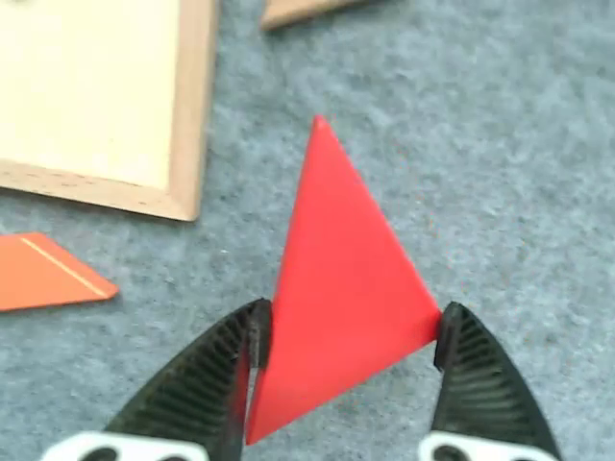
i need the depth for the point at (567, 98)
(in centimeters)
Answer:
14.2 cm.
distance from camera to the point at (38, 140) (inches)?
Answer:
Looks like 5.6 in.
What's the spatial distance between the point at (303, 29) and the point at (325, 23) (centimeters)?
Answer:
My estimate is 0.7 cm.
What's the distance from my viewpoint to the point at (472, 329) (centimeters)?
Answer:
That's 10.7 cm.
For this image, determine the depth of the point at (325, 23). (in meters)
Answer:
Estimated at 0.136 m.
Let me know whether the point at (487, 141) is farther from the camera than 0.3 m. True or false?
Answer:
False
